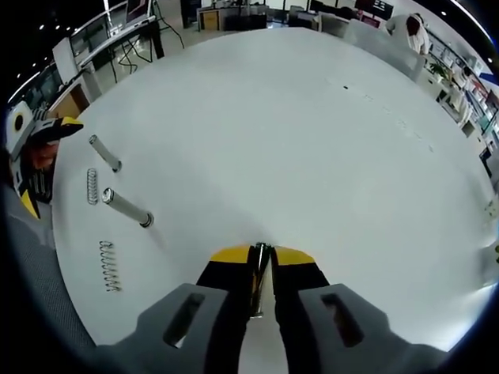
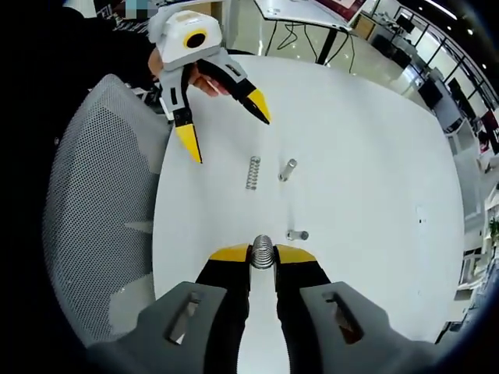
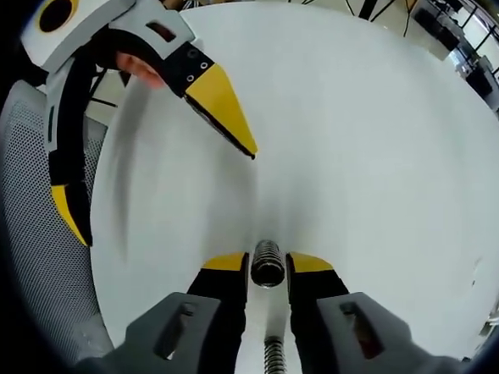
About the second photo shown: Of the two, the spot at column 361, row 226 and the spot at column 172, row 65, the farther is the spot at column 361, row 226.
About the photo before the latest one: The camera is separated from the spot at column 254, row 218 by 24.0 centimeters.
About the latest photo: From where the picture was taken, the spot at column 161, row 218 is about 13.2 centimeters away.
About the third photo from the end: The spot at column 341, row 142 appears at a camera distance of 18.6 centimeters.
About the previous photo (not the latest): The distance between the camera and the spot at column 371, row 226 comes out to 25.0 centimeters.
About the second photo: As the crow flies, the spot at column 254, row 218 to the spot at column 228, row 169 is 8.9 centimeters.
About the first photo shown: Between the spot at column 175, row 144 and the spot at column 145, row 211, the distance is 9.2 centimeters.
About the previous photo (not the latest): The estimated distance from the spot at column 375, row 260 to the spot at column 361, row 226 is 8.2 centimeters.
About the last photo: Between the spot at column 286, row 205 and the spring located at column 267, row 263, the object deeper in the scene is the spot at column 286, row 205.
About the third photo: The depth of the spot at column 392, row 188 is 12.4 centimeters.
